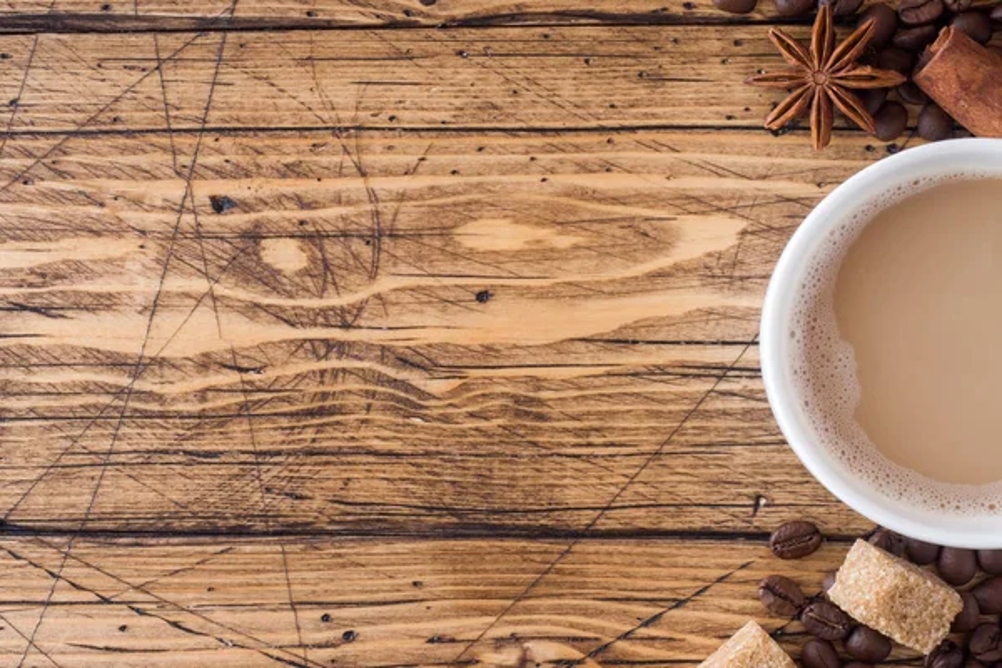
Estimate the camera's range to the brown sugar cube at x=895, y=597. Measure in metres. It's about 0.305 metres away.
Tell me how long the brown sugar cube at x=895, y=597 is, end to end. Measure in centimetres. 2.4 centimetres or so.
